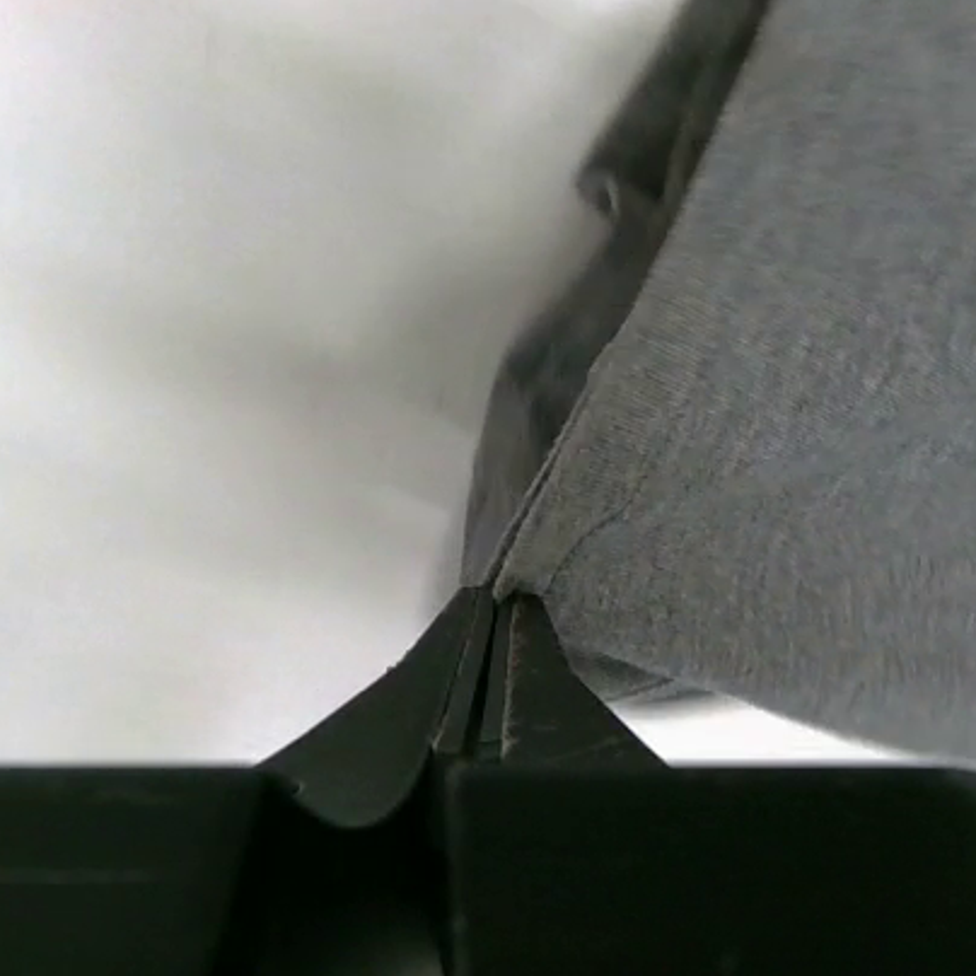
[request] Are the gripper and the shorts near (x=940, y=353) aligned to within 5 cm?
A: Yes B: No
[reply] B
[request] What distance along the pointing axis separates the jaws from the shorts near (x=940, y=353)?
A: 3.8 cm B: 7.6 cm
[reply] B
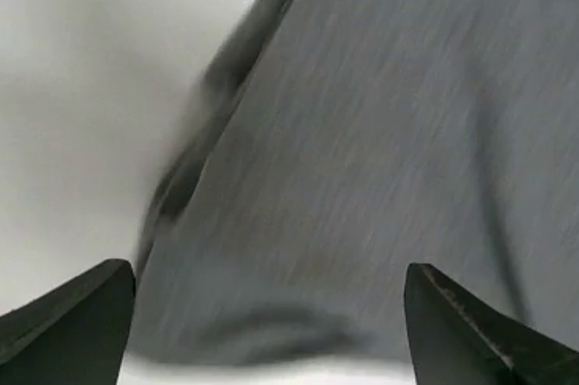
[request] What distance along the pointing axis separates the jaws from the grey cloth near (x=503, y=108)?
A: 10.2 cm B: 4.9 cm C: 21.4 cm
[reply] A
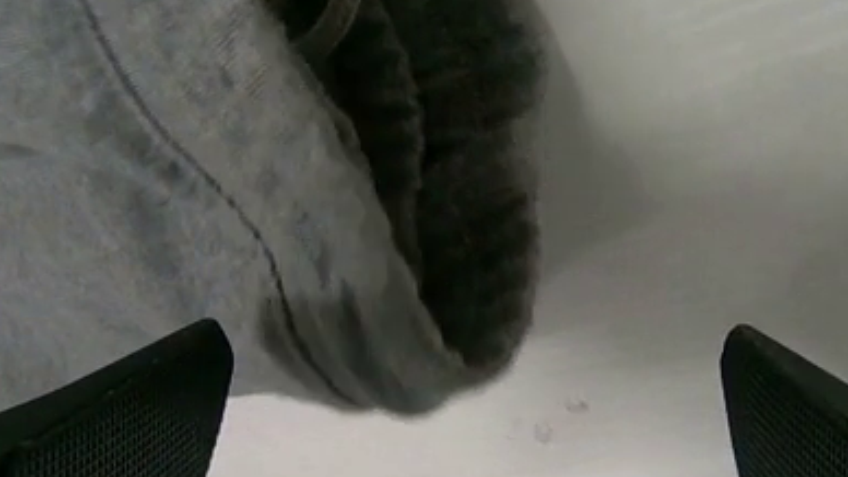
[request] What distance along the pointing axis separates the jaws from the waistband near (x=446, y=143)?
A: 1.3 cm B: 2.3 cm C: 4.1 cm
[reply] C
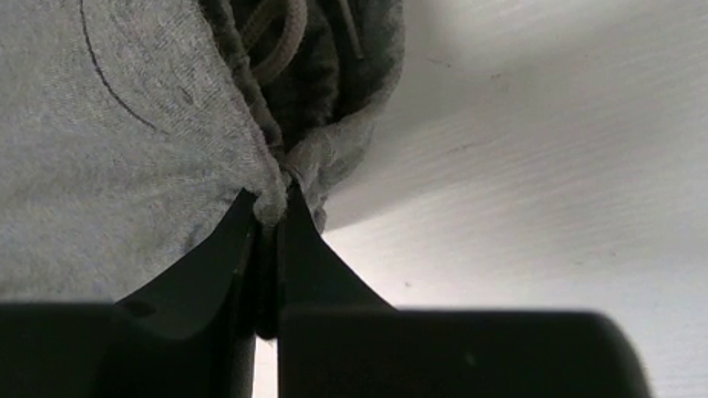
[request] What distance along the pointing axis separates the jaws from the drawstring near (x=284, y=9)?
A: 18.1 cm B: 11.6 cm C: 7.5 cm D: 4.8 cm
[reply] D
